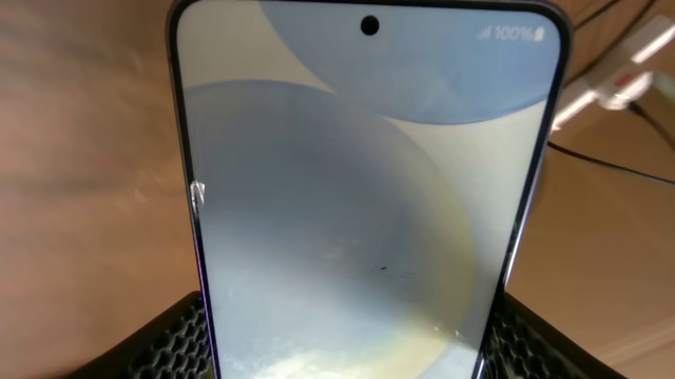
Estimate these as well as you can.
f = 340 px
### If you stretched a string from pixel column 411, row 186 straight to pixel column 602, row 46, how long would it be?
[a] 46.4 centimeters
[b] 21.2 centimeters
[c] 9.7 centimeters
[a]

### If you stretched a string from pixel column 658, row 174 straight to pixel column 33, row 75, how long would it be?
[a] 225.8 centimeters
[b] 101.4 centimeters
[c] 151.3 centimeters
[b]

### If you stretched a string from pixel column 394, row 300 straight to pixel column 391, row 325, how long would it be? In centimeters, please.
0.8 centimeters

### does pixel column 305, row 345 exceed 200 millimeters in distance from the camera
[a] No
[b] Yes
[a]

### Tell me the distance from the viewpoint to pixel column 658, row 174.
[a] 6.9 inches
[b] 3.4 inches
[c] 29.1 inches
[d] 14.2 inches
[c]

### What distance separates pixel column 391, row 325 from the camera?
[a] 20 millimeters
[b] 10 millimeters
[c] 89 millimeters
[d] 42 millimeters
[c]

